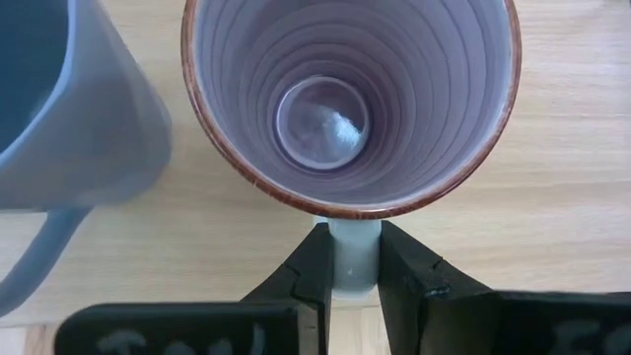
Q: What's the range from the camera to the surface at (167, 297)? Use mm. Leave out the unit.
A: 163
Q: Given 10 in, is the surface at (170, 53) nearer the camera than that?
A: yes
